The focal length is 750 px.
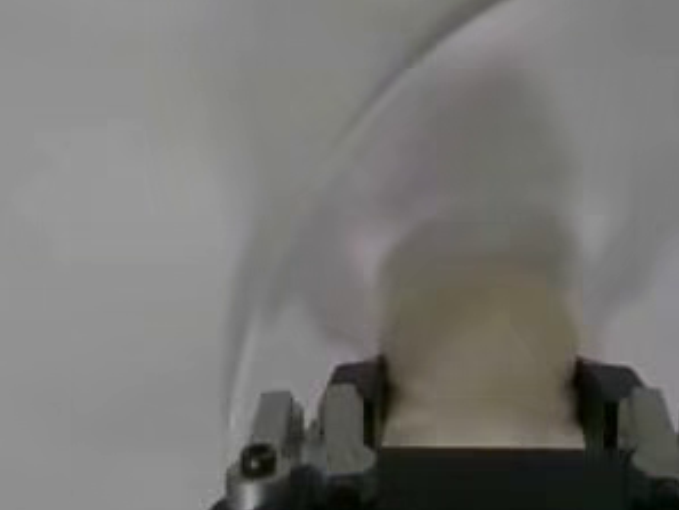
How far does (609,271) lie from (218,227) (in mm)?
130

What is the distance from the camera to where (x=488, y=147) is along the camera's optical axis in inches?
9.07

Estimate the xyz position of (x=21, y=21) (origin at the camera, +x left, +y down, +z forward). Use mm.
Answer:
(104, -78, 259)

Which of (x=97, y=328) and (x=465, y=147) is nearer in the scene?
(x=465, y=147)

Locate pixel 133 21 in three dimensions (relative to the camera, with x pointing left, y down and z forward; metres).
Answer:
(0.067, -0.078, 0.255)

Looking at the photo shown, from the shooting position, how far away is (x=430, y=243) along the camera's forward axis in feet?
0.778

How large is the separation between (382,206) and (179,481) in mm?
114

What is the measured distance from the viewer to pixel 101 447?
263 mm

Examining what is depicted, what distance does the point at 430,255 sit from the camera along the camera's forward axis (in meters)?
0.238

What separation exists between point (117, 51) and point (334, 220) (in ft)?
0.315

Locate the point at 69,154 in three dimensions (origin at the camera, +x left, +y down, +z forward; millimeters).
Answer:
(88, -34, 260)

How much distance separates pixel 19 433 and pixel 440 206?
0.156 m

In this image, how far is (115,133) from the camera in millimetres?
258

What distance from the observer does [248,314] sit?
0.256 meters

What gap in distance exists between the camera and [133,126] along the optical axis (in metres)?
0.257

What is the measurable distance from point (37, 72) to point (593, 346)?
0.672 feet

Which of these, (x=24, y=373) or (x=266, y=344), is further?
(x=24, y=373)

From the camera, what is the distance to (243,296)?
25.6cm

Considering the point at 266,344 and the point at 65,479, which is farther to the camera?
the point at 65,479

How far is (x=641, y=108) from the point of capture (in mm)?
228

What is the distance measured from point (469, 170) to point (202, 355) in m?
0.107
